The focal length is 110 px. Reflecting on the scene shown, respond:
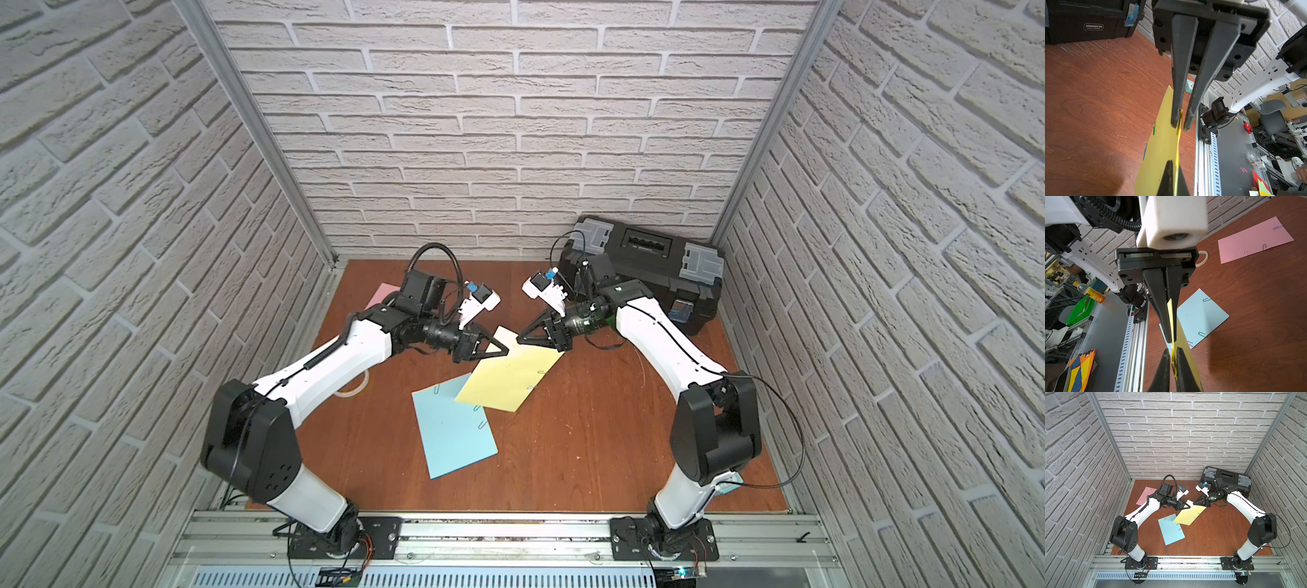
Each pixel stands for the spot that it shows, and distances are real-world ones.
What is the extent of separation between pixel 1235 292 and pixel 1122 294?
42.4 cm

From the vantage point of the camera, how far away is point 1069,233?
12.02 inches

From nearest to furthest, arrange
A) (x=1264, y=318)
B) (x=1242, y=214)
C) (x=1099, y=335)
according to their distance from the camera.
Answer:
1. (x=1264, y=318)
2. (x=1242, y=214)
3. (x=1099, y=335)

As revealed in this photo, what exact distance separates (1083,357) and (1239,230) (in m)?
0.900

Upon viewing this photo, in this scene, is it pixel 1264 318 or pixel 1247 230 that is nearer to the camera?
pixel 1264 318

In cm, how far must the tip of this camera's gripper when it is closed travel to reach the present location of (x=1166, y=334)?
3.5

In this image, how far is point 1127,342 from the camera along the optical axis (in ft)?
1.535

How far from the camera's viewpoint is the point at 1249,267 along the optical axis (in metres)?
0.365

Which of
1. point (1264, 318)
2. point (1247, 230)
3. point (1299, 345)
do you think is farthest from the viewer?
point (1247, 230)

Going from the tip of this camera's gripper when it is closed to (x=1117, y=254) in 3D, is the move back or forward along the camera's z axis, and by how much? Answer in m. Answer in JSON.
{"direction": "forward", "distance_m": 0.038}

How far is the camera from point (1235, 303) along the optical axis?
329 millimetres

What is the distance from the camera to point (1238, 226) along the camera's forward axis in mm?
489

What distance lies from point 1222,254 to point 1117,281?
0.439 m

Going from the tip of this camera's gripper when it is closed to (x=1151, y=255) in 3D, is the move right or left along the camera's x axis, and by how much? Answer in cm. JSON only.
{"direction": "left", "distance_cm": 3.0}

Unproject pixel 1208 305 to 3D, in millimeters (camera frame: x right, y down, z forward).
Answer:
(107, 37, 368)

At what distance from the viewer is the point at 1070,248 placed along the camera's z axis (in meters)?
0.315

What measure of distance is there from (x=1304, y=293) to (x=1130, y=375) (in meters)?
0.545

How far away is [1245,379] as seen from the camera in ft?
0.788

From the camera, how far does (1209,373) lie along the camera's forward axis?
0.903 ft

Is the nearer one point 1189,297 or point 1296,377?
point 1296,377

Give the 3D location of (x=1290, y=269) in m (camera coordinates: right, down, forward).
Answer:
(0.309, -0.061, 0.303)

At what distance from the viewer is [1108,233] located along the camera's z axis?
1.925 ft

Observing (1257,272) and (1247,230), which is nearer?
(1257,272)

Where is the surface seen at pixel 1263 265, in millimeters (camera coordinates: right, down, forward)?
(271, -84, 347)

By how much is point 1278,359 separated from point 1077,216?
0.448 m

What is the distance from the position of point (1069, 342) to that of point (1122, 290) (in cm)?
57.3

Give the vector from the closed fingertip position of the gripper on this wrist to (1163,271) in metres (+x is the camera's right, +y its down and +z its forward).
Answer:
(-0.015, -0.076, 0.044)
